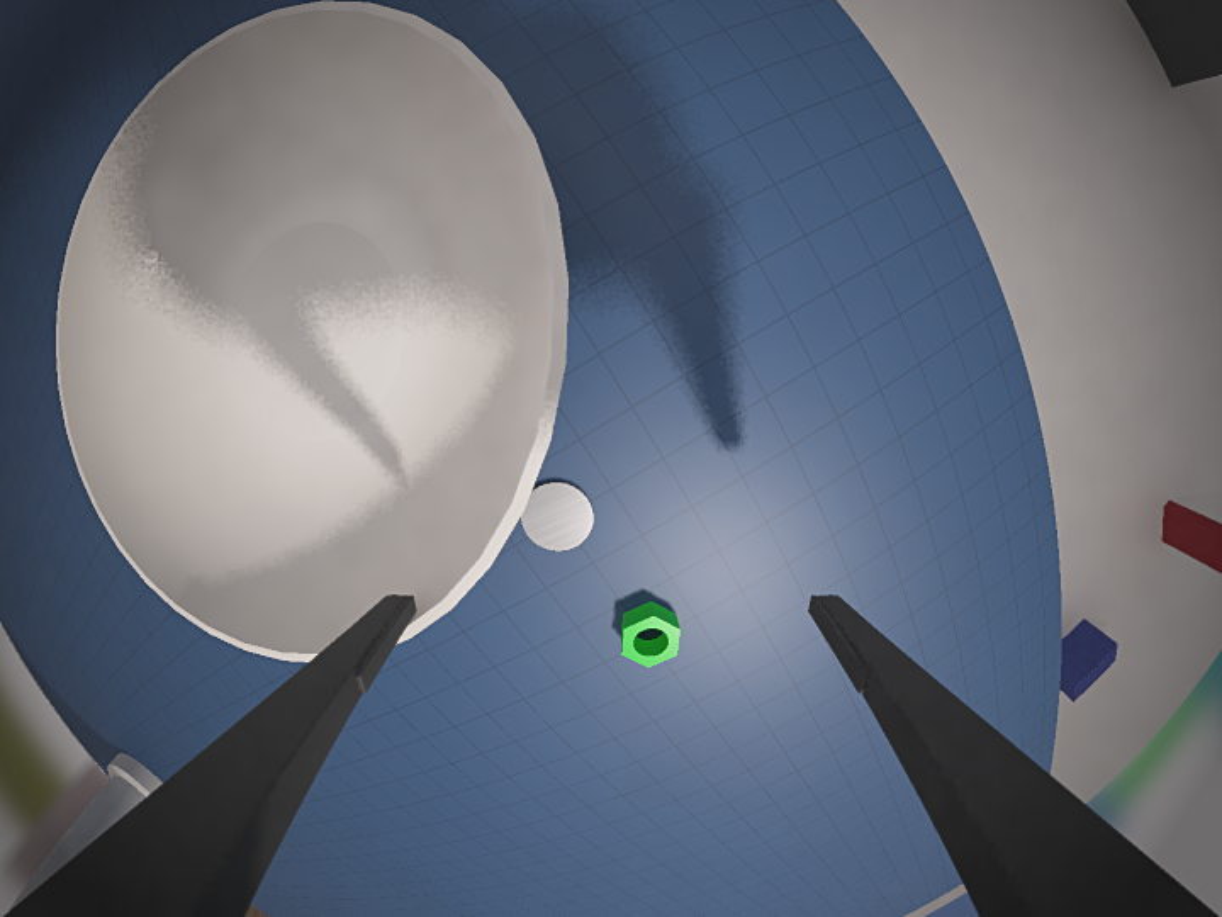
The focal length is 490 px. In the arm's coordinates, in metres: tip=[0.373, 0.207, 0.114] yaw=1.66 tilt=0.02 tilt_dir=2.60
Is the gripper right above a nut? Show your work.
Nut: at (654, 646)
Where the gripper would land: (610, 528)
Gap right in the picture ~ 0.016 m
Gap up in the picture ~ -0.045 m
Picture right, in the arm's axes = (cos(yaw), sin(yaw)) = (cos(1.66), sin(1.66)) = (-0.089, 0.996)
Picture up, in the arm's axes = (-sin(yaw), cos(yaw)) = (-0.996, -0.089)
Move = gap right * picture right + gap up * picture up = 0.016 * (-0.089, 0.996) + (-0.045) * (-0.996, -0.089) = (0.043, 0.020) m
New position = tip + move = (0.373, 0.207) + (0.043, 0.020) = (0.416, 0.227) m
Distance to move = sqrt(0.043**2 + 0.020**2) = 0.047 m
Lined up (within 0.02 m)? 0.047 >= 0.02, so no
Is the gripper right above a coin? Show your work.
Coin: at (557, 515)
Where the gripper would land: (610, 528)
Gap right in the picture ~ -0.017 m
Gap up in the picture ~ 0.005 m
Picture right, in the arm's axes = (cos(yaw), sin(yaw)) = (cos(1.66), sin(1.66)) = (-0.089, 0.996)
Picture up, in the arm's axes = (-sin(yaw), cos(yaw)) = (-0.996, -0.089)
Move = gap right * picture right + gap up * picture up = -0.017 * (-0.089, 0.996) + 0.005 * (-0.996, -0.089) = (-0.003, -0.017) m
New position = tip + move = (0.373, 0.207) + (-0.003, -0.017) = (0.370, 0.190) m
Distance to move = sqrt((-0.003)**2 + (-0.017)**2) = 0.017 m
Lined up (within 0.02 m)? 0.017 < 0.02, so yes
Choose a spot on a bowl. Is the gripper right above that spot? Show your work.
Bowl: at (314, 326)
Where the gripper would land: (610, 528)
Gap right in the picture ~ -0.097 m
Gap up in the picture ~ 0.070 m
Picture right, in the arm's axes = (cos(yaw), sin(yaw)) = (cos(1.66), sin(1.66)) = (-0.089, 0.996)
Picture up, in the arm's axes = (-sin(yaw), cos(yaw)) = (-0.996, -0.089)
Move = gap right * picture right + gap up * picture up = -0.097 * (-0.089, 0.996) + 0.070 * (-0.996, -0.089) = (-0.061, -0.103) m
New position = tip + move = (0.373, 0.207) + (-0.061, -0.103) = (0.312, 0.104) m
Distance to move = sqrt((-0.061)**2 + (-0.103)**2) = 0.120 m
Lined up (within 0.02 m)? 0.120 >= 0.02, so no
